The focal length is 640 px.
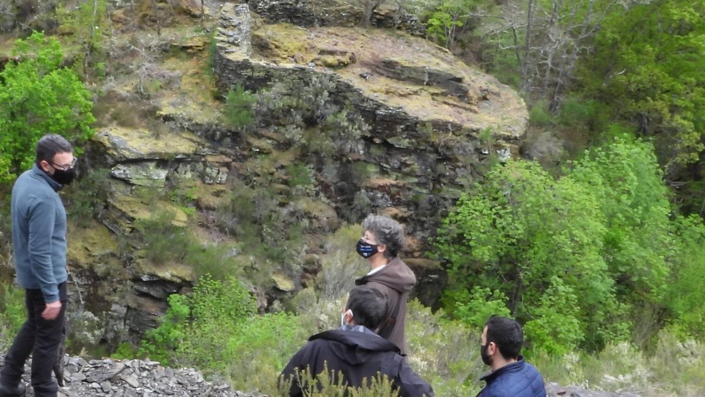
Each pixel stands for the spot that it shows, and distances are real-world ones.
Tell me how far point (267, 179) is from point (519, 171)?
4.83 metres

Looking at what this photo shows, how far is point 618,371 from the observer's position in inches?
295

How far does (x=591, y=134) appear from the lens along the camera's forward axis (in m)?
17.8

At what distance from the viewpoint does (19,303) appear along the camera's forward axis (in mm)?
9145

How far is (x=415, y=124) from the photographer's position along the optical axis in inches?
496

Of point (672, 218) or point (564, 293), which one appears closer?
point (564, 293)

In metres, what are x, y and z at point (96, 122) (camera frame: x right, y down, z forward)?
(-4.54, -1.35, 11.21)

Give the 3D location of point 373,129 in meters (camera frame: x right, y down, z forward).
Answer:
(0.42, -1.37, 12.74)

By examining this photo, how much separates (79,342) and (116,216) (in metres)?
2.12

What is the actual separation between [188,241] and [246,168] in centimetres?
223

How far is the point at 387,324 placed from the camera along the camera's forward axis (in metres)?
3.86

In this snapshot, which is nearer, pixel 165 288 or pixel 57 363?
pixel 57 363

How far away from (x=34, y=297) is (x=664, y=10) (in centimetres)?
1751

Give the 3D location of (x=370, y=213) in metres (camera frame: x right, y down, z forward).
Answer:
(0.35, 0.28, 12.55)

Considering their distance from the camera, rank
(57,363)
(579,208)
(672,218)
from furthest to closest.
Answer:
(672,218), (579,208), (57,363)

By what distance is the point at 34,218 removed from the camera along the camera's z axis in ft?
11.9

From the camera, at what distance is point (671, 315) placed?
1322 cm

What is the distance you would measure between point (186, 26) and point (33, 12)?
3.58 m

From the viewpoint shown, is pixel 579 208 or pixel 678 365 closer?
pixel 678 365

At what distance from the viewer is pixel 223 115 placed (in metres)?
12.2

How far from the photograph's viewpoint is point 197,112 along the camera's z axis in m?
12.1

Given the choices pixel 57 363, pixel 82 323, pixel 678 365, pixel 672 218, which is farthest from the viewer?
pixel 672 218

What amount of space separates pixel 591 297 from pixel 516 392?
9269 mm
